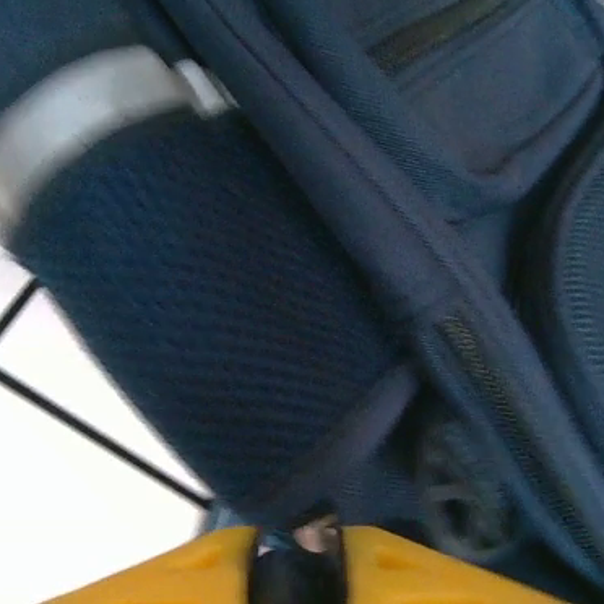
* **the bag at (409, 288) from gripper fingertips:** 5.3 cm
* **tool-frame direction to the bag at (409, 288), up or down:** up
